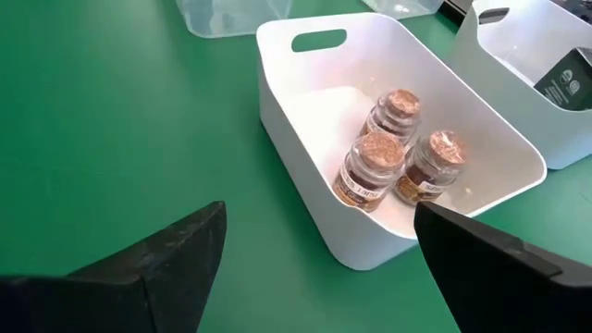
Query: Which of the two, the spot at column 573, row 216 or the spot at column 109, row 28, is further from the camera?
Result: The spot at column 109, row 28.
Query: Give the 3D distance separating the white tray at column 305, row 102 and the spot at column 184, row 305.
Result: 25.5 cm.
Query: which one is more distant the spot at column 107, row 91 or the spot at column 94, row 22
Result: The spot at column 94, row 22.
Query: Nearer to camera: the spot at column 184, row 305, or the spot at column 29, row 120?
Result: The spot at column 184, row 305.
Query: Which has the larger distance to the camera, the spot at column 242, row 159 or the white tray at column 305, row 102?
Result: The white tray at column 305, row 102.
